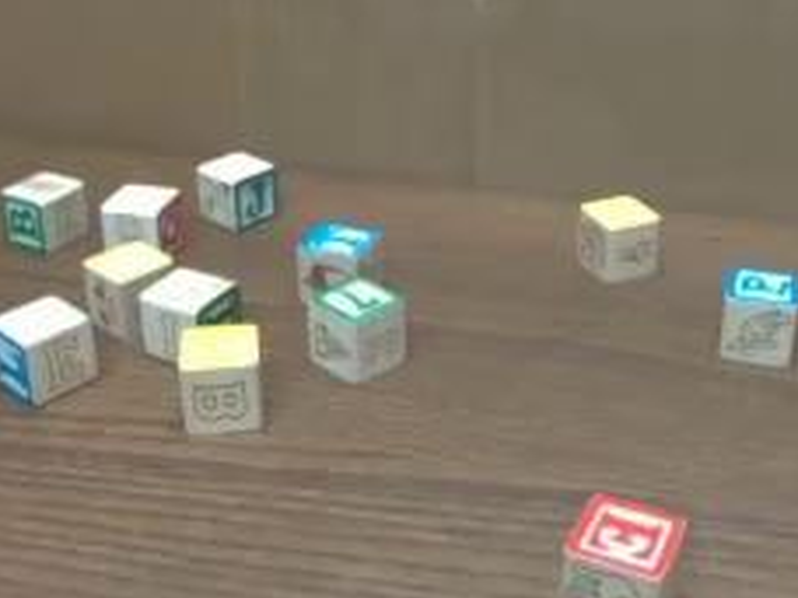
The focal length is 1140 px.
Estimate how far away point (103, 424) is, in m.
0.444
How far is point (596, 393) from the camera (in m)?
0.461
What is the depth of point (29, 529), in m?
0.387
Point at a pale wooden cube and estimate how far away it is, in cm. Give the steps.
Location: (624, 543)
Edges: (564, 560), (669, 586)
Span in pixels = √((669 − 564)² + (586 − 560)²) = 108 px
True span ≈ 3.1 cm
Depth = focal length × true span ÷ span in pixels = 1140 × 3.1 ÷ 108 = 32.7 cm
